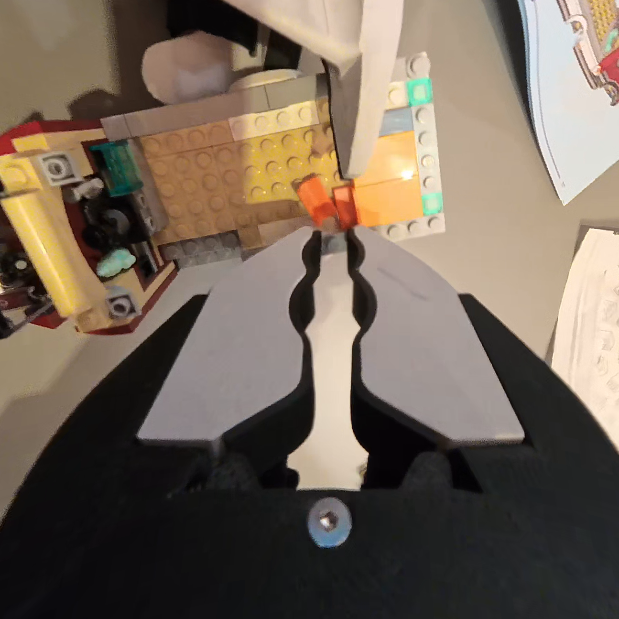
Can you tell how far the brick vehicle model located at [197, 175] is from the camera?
approx. 13.3 cm

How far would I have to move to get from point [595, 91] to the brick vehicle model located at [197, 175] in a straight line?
approx. 26.5 cm

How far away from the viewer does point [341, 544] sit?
approx. 5.3 cm

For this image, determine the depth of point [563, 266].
approx. 27.5 cm

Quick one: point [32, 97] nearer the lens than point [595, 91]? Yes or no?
yes

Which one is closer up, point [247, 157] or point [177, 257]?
point [247, 157]

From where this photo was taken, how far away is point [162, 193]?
approx. 13.5 cm

